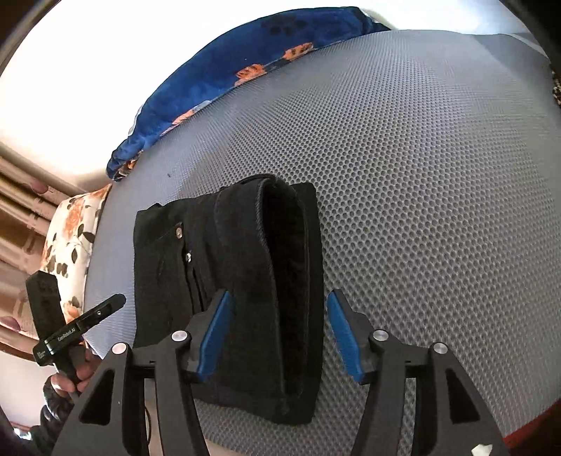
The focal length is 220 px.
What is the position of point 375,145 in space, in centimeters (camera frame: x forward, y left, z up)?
(17.9, -9.3, 8.9)

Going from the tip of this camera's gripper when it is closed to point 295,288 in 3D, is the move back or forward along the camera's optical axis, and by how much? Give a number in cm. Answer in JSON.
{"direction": "forward", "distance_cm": 2.2}

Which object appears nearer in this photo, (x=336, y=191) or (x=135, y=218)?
(x=336, y=191)

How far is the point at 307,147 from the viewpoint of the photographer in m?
0.218

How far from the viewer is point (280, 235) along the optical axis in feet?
0.528

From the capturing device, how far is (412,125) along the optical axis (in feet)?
0.545

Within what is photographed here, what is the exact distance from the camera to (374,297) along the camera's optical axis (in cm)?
14.2

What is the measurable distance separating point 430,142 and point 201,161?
312mm

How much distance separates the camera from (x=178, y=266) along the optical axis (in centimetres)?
21.2

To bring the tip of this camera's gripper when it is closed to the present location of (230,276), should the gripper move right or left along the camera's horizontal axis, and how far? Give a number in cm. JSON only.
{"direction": "left", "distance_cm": 3.8}

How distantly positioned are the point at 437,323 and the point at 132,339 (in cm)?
40.2

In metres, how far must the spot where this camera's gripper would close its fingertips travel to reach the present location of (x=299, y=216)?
0.063

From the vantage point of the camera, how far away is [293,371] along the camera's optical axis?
134 millimetres

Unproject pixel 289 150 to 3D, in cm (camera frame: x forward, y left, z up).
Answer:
(22.9, -1.2, 9.8)

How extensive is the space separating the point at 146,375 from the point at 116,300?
0.674ft

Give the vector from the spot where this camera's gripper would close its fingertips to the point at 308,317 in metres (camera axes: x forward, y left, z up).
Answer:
(0.017, -0.020, -0.019)

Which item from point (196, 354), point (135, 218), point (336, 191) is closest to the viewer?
point (196, 354)

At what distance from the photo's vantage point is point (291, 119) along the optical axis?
24.7 centimetres

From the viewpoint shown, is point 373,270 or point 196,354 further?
point 373,270

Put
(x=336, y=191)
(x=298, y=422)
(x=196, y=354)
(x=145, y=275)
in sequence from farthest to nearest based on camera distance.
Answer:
(x=145, y=275) → (x=336, y=191) → (x=298, y=422) → (x=196, y=354)

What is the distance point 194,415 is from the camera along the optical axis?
0.045 metres

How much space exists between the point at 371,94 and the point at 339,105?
1.72 inches

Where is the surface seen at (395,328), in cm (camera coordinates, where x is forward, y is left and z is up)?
(12.7, -8.2, -6.3)

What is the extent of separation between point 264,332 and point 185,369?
82 mm

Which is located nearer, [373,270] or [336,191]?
[373,270]

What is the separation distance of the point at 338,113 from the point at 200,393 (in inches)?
13.35

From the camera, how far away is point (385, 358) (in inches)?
2.46
